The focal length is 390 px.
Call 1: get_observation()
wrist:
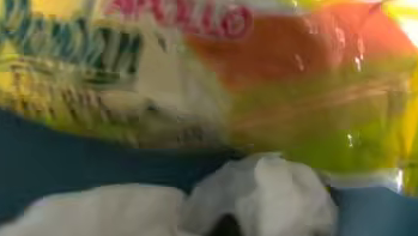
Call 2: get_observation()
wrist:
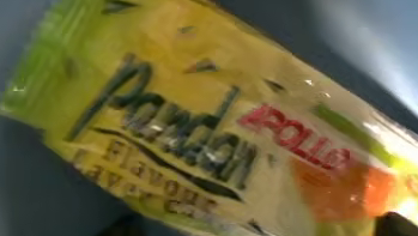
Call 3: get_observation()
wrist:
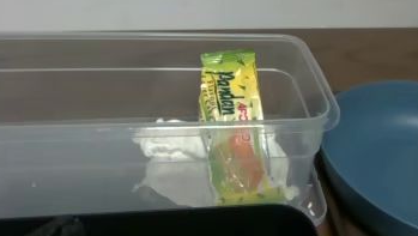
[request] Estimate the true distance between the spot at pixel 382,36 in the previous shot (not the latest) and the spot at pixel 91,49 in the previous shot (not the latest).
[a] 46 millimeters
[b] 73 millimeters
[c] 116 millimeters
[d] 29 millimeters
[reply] b
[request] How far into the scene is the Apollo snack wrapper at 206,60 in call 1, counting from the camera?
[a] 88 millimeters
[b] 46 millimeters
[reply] a
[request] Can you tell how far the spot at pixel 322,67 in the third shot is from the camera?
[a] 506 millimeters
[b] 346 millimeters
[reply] a
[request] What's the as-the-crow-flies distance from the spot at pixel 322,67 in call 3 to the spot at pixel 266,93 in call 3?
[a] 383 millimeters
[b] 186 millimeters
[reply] b
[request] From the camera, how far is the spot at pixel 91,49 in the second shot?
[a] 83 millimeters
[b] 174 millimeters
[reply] a
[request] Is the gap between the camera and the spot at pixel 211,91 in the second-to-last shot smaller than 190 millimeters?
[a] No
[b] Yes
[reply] b
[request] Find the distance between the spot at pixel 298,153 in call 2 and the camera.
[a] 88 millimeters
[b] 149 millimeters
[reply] a
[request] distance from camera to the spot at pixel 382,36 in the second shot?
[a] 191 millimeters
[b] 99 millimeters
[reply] b
